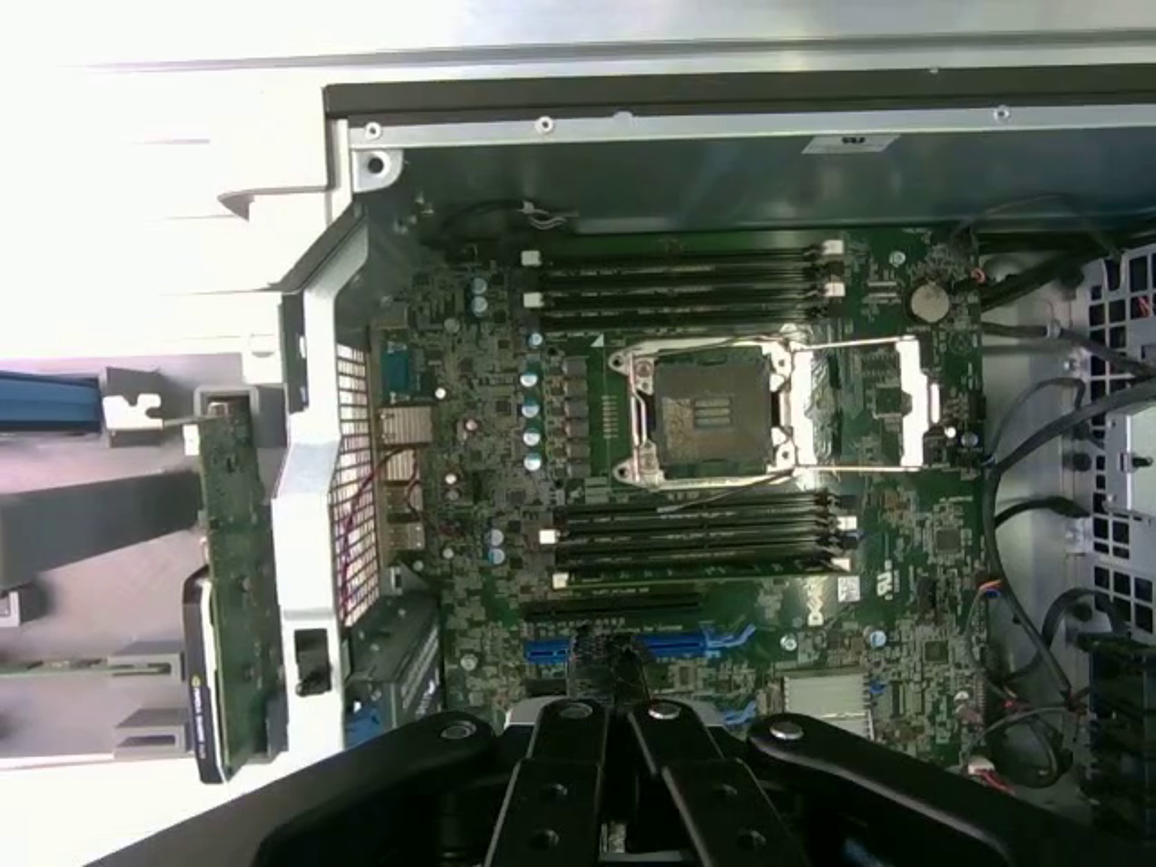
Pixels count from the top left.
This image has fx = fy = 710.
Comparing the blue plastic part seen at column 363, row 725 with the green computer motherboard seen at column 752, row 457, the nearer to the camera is the blue plastic part.
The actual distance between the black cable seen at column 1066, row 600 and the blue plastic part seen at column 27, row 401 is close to 48.5 centimetres.
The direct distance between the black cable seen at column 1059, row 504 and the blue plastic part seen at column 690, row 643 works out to 21.5 centimetres.
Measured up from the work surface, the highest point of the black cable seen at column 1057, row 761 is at 2.2 centimetres.
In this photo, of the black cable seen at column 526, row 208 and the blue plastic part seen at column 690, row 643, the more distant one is the blue plastic part.
